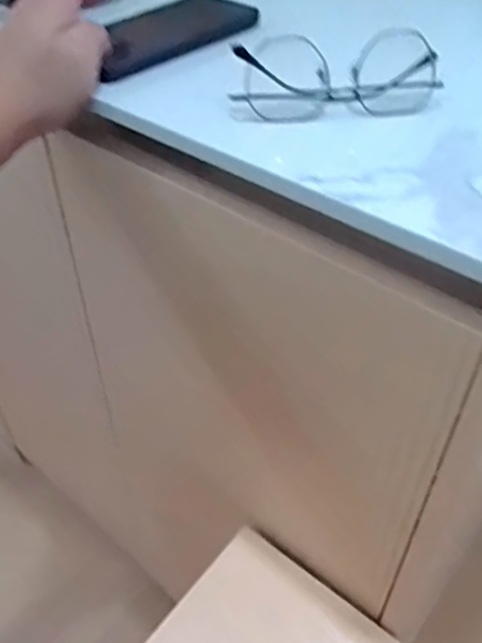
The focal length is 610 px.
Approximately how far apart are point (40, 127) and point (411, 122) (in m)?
0.25

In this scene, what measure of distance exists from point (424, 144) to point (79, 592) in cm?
104.3

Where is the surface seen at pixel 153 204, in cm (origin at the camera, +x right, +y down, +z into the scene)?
(-9.7, -12.9, 67.2)

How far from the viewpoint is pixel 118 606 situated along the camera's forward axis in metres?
1.11

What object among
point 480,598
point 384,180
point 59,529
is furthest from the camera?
point 59,529

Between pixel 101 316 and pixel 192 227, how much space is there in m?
0.15

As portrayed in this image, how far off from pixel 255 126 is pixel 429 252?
5.77 inches

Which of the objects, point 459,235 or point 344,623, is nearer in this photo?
point 459,235

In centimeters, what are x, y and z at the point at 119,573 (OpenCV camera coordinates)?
(-22.4, 46.3, 114.0)

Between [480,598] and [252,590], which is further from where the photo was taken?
[480,598]

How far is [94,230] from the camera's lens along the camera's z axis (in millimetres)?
652

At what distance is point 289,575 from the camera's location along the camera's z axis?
58.2cm

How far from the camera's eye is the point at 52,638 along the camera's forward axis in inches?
42.23

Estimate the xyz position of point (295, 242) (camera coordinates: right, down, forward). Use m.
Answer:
(0.071, -0.104, 0.802)

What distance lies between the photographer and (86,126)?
499 millimetres

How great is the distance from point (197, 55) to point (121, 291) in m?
0.33

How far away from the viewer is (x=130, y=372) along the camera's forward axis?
823 mm

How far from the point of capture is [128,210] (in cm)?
64.8

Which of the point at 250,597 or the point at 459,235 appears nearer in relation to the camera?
the point at 459,235

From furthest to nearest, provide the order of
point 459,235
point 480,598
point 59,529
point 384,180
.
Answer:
point 59,529 → point 480,598 → point 384,180 → point 459,235

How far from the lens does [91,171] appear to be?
1.922 ft

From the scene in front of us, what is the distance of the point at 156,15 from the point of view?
1.649 ft
